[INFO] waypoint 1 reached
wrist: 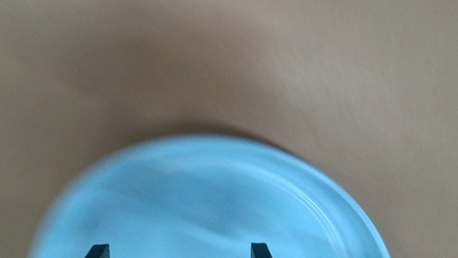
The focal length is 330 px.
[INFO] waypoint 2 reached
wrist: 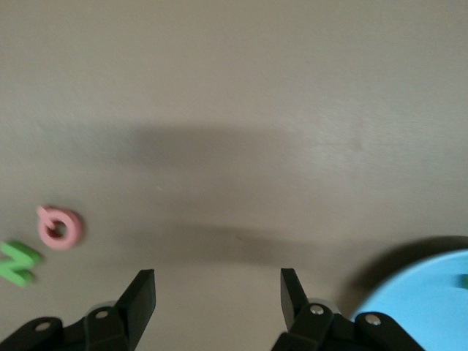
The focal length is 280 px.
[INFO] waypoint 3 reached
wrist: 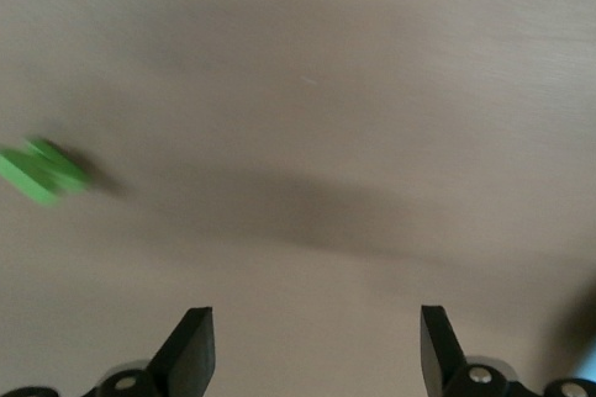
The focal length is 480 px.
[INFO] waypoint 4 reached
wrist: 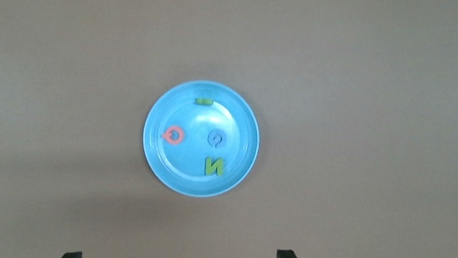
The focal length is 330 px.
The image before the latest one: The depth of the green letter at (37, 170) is twenty-two centimetres.
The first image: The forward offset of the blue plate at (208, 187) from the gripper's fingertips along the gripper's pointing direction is two centimetres.
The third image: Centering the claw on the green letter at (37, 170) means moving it thirteen centimetres left and four centimetres up.
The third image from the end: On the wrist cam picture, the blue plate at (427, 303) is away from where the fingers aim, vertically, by four centimetres down.
